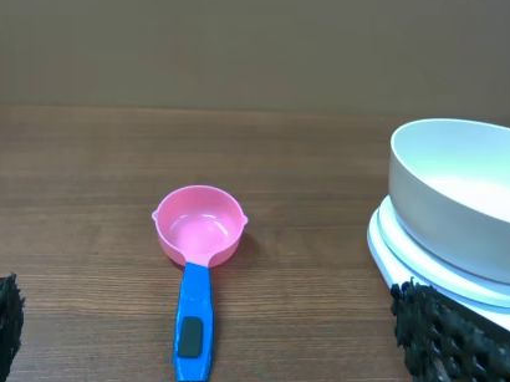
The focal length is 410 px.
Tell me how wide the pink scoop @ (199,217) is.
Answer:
3 inches
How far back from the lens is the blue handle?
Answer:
11 inches
